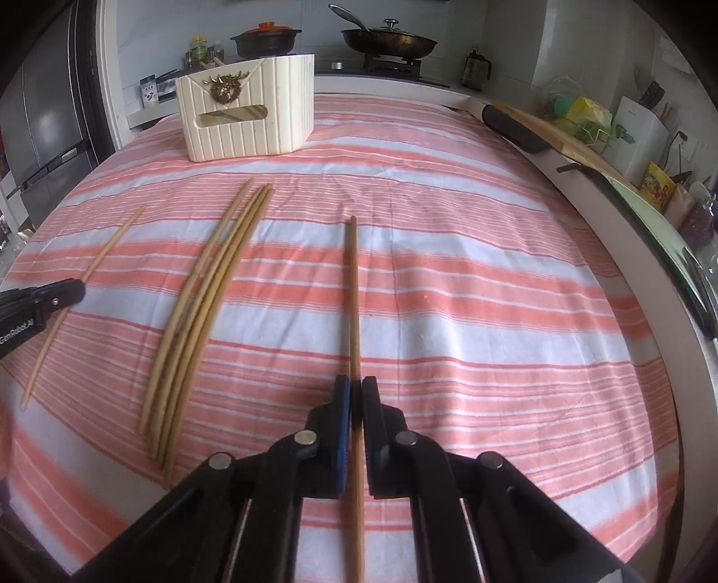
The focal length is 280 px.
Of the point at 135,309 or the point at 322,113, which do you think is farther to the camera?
the point at 322,113

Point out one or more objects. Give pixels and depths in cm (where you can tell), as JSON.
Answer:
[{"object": "pan", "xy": [390, 43]}, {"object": "cutting board", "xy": [538, 125], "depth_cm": 31.3}, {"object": "black pot", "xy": [265, 40]}, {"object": "holder", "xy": [247, 117], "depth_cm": 23.9}]

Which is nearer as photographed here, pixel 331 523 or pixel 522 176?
pixel 331 523

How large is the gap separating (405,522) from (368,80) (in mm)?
788

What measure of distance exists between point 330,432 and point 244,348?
3.10 inches

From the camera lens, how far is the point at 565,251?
0.210 meters

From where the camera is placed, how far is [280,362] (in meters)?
0.134

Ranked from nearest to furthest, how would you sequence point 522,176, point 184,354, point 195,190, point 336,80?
point 184,354 → point 195,190 → point 522,176 → point 336,80

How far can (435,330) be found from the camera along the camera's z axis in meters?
0.148

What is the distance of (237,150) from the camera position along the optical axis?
0.271 m

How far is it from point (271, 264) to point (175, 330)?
0.075 meters

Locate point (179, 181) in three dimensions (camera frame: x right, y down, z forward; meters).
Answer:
(-0.202, -0.148, 0.246)

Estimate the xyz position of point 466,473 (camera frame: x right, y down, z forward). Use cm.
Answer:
(3.2, 4.6, 6.3)

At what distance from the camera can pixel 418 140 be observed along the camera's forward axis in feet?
1.079

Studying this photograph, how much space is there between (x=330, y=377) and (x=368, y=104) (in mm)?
598

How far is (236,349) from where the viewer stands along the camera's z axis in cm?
13.5

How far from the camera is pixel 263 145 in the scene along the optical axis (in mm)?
269

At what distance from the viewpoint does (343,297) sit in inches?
6.33
